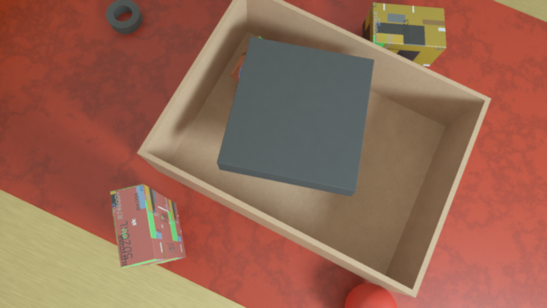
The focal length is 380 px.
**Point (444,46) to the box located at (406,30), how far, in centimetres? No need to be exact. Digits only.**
7

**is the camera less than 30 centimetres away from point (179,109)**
no

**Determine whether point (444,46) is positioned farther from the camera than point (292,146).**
yes

